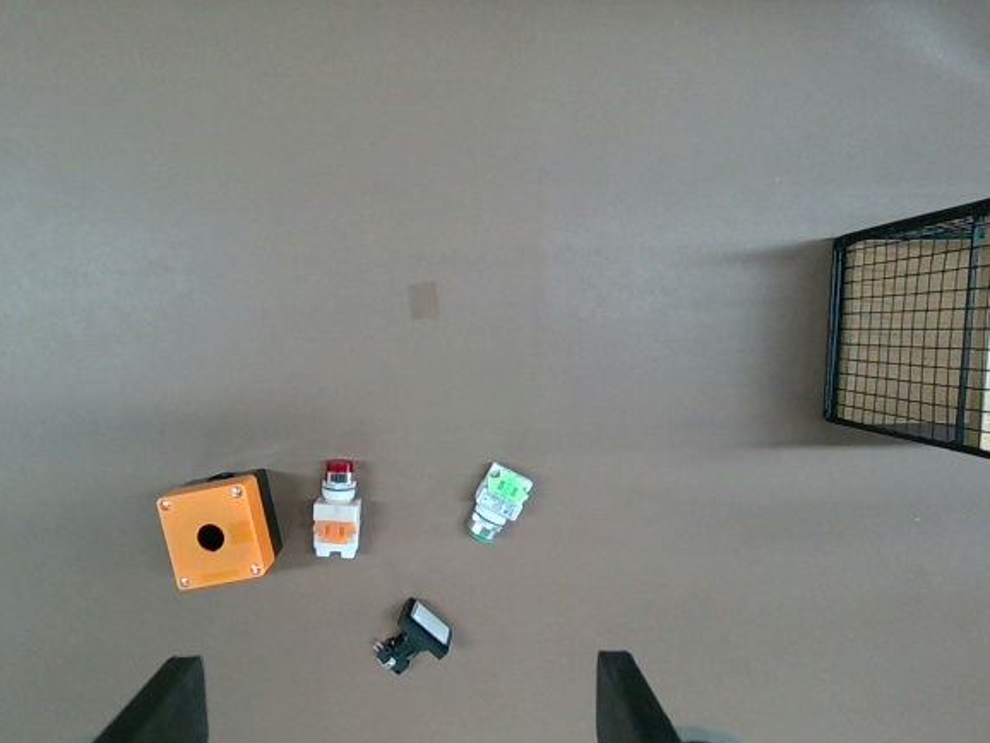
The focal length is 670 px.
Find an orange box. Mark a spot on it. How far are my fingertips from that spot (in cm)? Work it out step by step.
Where the fingertips would meet: at (405, 669), depth ≈ 16.4 cm
Orange box: at (220, 521), depth ≈ 51.8 cm
Ahead = object depth − fingertip depth = 51.8 − 16.4 = 35.4 cm
Right of the fingertips ≈ -16.7 cm
Down from the fingertips ≈ 1.8 cm
Distance = √(ahead² + right² + down²) = √(35.4² + (-16.7)² + 1.8²) = 39.2 cm
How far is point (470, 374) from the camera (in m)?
0.57
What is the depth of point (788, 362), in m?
0.57
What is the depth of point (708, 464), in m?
0.58
